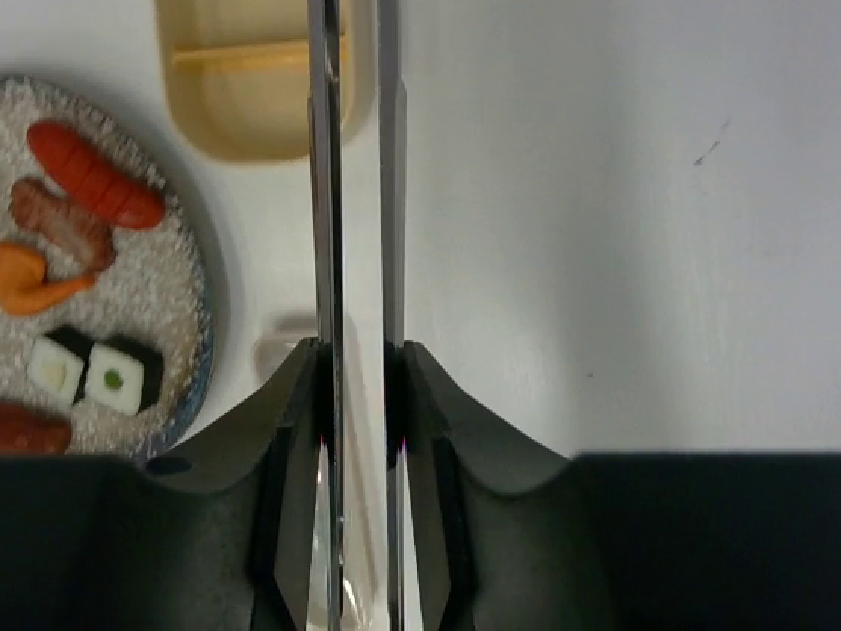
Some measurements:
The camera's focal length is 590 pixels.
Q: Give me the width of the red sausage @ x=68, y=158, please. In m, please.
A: 0.030m
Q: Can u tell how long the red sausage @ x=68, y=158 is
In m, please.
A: 0.092m
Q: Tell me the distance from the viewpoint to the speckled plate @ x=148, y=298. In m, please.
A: 0.373m
